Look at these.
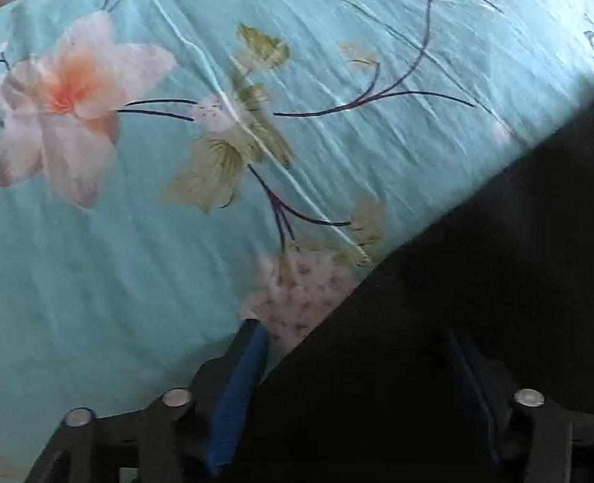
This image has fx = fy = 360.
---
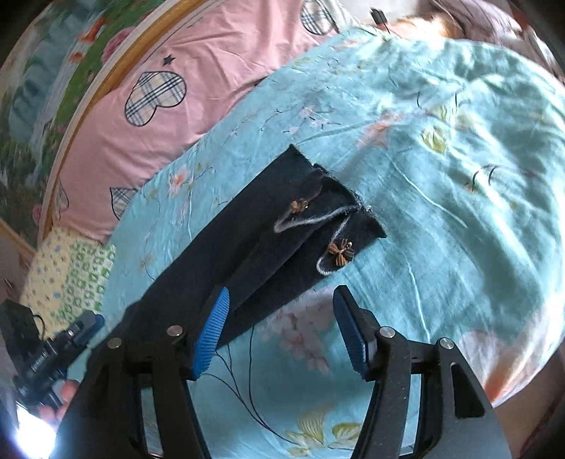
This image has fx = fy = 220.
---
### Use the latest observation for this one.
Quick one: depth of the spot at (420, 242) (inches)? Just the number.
4.2

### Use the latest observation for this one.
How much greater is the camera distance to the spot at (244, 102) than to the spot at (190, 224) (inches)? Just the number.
5.9

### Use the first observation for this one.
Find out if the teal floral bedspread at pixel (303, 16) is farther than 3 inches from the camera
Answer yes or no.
yes

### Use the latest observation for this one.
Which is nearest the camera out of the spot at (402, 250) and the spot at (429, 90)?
spot at (402, 250)

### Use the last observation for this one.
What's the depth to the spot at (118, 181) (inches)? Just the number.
22.8

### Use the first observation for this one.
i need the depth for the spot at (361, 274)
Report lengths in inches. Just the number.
4.8

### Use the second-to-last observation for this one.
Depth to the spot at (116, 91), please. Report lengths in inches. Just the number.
5.8

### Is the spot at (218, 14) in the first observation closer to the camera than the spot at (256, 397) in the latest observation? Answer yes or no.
no

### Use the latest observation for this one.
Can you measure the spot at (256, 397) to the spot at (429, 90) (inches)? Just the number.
12.8

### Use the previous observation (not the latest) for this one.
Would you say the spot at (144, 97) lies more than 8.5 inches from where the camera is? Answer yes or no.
no

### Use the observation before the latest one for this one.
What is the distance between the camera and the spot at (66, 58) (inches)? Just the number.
5.8

